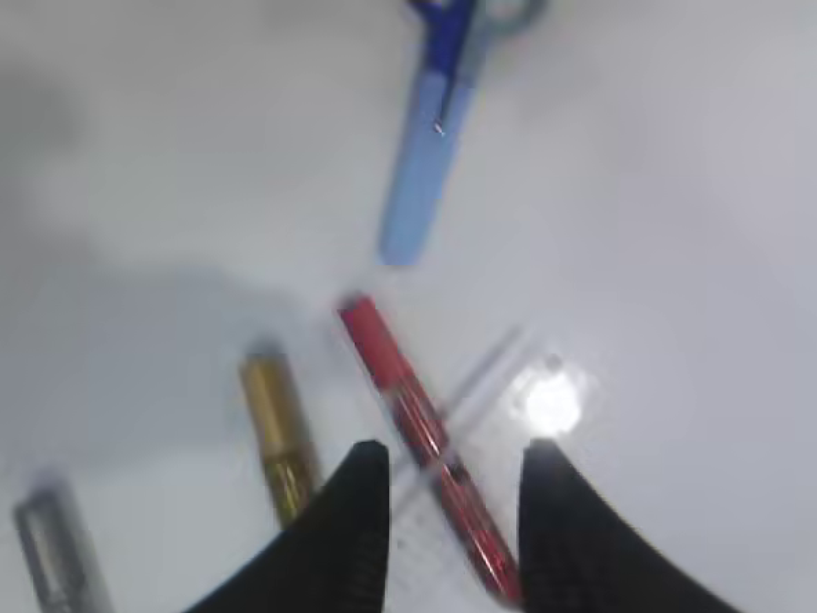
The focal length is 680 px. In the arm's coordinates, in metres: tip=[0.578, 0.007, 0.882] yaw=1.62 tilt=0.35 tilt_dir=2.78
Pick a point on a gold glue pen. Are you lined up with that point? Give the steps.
Gold glue pen: pixel (271, 394)
Spot straight below the gripper: (403, 386)
Offset right in the picture ≈ -0.043 m
Offset up in the picture ≈ -0.002 m
Picture right, in the arm's axes = (cos(yaw), sin(yaw)) = (cos(1.62), sin(1.62)) = (-0.049, 0.999)
Picture up, in the arm's axes = (-sin(yaw), cos(yaw)) = (-0.999, -0.049)
Move = offset right * picture right + offset up * picture up = -0.043 * (-0.049, 0.999) + (-0.002) * (-0.999, -0.049) = (0.004, -0.043) m
Target = tip + move = (0.578, 0.007) + (0.004, -0.043) = (0.582, -0.036) m
Distance to move = sqrt(0.004^2 + (-0.043)^2) = 0.043 m
Lined up (within 0.02 m)? 0.043 >= 0.02, so no
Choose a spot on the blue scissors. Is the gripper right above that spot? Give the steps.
Blue scissors: pixel (464, 28)
Spot straight below the gripper: (403, 386)
Offset right in the picture ≈ 0.021 m
Offset up in the picture ≈ 0.122 m
Picture right, in the arm's axes = (cos(yaw), sin(yaw)) = (cos(1.62), sin(1.62)) = (-0.049, 0.999)
Picture up, in the arm's axes = (-sin(yaw), cos(yaw)) = (-0.999, -0.049)
Move = offset right * picture right + offset up * picture up = 0.021 * (-0.049, 0.999) + 0.122 * (-0.999, -0.049) = (-0.123, 0.015) m
Target = tip + move = (0.578, 0.007) + (-0.123, 0.015) = (0.455, 0.022) m
Distance to move = sqrt((-0.123)^2 + 0.015^2) = 0.124 m
Lined up (within 0.02 m)? 0.124 >= 0.02, so no
